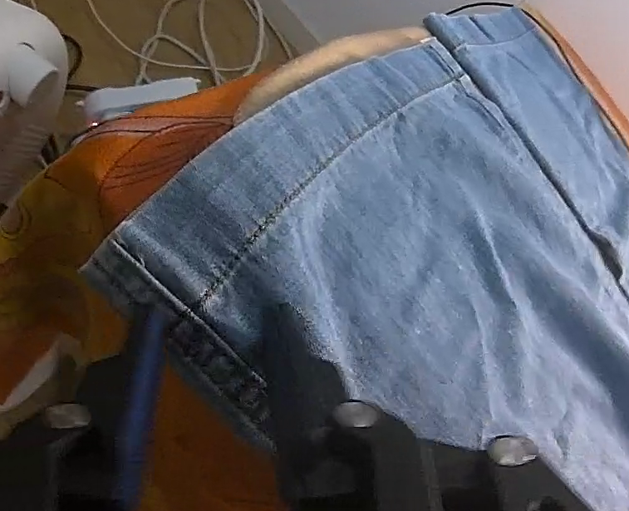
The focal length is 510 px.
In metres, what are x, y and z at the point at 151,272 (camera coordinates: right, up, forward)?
(-0.037, -0.004, 0.114)

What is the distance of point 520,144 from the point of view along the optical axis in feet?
0.861

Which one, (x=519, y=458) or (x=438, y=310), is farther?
(x=438, y=310)

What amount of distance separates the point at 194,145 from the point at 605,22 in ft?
1.923

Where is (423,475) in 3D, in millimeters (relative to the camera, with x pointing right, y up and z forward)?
(17, -32, 70)

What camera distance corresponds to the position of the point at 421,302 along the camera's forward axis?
0.538ft

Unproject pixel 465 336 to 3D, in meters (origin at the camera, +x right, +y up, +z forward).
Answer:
(0.052, -0.028, 0.168)

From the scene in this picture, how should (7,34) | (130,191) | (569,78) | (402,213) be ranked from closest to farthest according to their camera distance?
(130,191) → (402,213) → (7,34) → (569,78)

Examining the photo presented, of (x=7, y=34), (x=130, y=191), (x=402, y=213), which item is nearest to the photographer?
(x=130, y=191)

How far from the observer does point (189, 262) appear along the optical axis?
122 millimetres

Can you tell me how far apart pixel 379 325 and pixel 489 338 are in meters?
0.050

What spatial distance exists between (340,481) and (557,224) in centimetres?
21.0

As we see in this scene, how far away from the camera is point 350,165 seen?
6.83 inches

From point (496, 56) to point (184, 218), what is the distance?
0.908 feet

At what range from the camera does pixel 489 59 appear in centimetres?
30.5

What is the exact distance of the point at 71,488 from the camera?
6.2cm

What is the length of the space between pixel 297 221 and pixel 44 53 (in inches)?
9.73

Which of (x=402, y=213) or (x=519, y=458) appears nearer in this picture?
(x=519, y=458)

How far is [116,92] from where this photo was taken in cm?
45.1

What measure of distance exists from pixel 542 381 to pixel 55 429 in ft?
0.559

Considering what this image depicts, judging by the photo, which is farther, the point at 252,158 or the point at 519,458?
the point at 252,158

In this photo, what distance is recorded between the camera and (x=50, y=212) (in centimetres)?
14.2

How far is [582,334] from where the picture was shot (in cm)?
20.9
